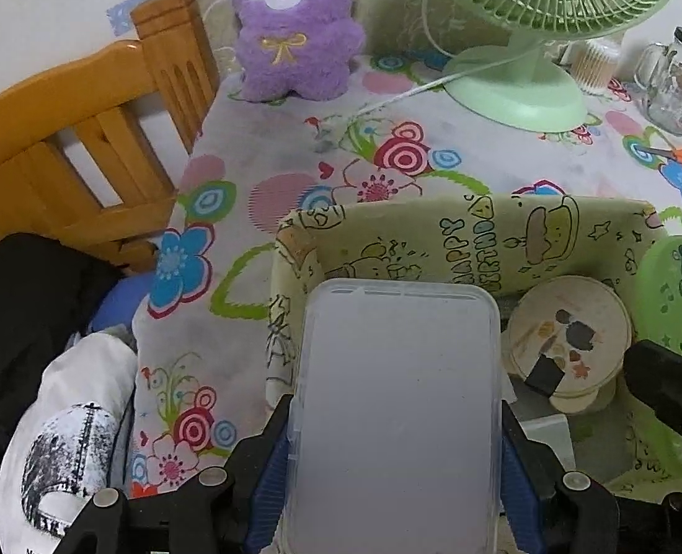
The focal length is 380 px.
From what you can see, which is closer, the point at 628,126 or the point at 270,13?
the point at 270,13

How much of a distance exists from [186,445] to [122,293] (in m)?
0.527

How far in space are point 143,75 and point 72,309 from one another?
42.1 centimetres

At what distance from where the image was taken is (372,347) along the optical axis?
0.101m

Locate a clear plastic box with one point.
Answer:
(396, 419)

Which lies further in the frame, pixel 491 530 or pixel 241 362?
pixel 241 362

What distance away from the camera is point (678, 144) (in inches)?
12.75

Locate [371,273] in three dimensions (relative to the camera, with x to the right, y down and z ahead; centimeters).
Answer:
(1.5, -0.2, 19.4)

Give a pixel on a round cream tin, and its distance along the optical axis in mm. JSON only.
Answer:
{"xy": [571, 336], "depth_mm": 179}

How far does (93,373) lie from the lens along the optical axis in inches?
15.87

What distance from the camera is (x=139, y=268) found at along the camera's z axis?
2.347ft

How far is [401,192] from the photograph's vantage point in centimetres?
29.1

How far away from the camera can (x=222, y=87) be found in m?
0.421

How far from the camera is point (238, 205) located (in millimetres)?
308

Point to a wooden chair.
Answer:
[53,151]

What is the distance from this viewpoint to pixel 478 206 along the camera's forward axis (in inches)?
6.32

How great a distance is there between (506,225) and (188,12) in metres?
0.401

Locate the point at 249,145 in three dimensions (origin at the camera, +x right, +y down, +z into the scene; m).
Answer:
(-0.091, -0.128, 0.350)

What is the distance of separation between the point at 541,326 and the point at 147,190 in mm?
596

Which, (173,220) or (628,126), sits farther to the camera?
(628,126)

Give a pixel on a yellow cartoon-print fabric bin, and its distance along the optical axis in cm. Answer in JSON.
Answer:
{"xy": [467, 234], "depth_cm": 17.1}
